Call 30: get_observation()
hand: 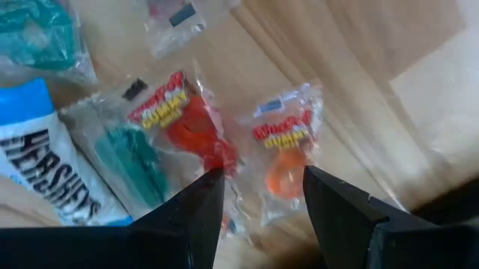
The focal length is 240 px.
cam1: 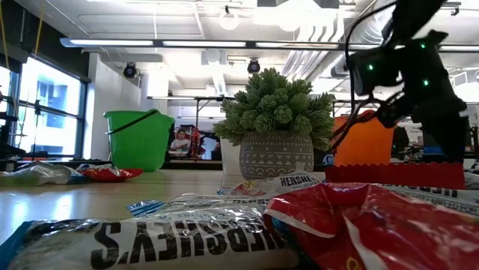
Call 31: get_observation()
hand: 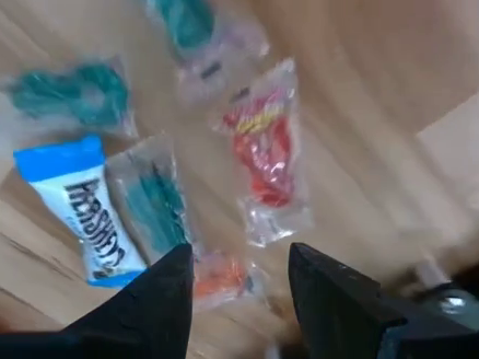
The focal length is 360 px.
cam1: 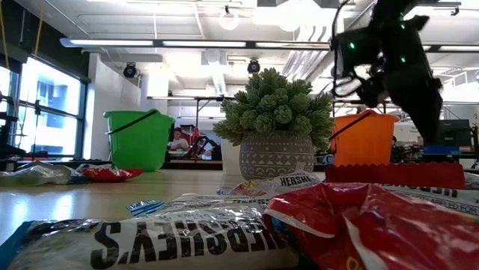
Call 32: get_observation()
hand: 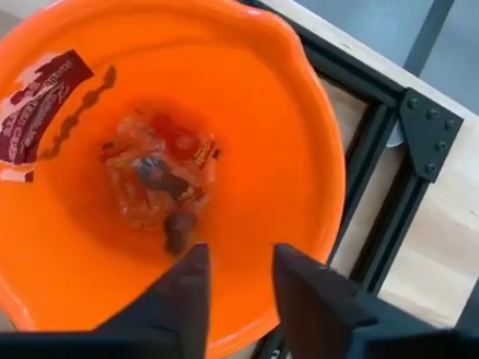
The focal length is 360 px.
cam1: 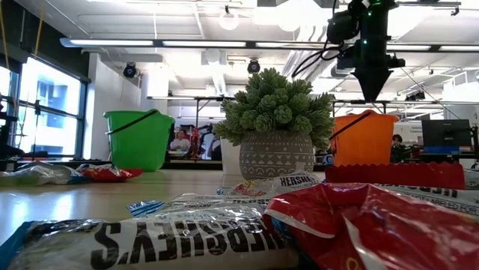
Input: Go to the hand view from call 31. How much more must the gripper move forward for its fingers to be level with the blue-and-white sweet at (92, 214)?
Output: 4.5 centimeters
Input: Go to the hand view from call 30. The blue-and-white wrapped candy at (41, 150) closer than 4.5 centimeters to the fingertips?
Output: no
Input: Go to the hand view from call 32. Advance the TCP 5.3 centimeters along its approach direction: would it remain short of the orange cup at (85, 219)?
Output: yes
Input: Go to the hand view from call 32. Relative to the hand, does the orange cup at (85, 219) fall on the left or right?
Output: left
